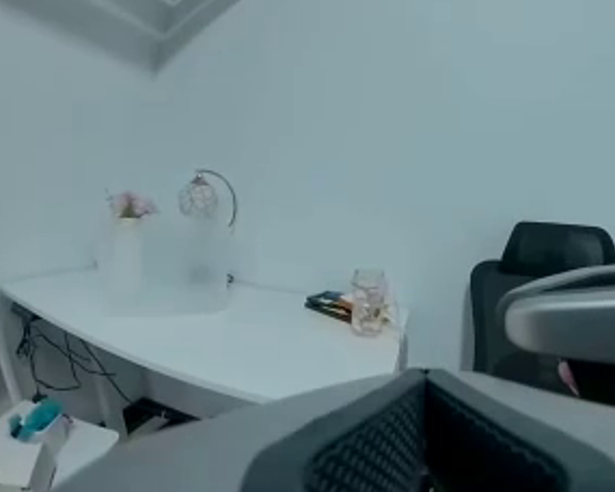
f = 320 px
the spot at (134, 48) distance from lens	126.4 centimeters
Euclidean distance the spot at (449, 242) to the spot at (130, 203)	96.0 centimeters
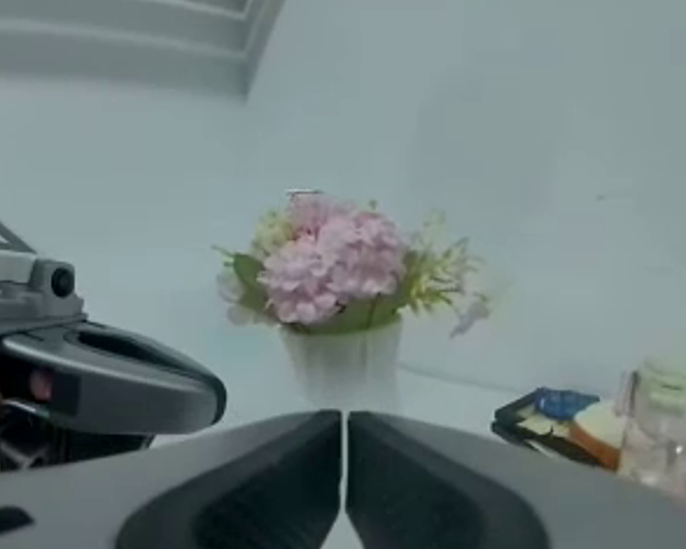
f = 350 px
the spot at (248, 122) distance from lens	114.1 centimeters
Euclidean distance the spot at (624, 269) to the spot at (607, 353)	12.4 centimeters
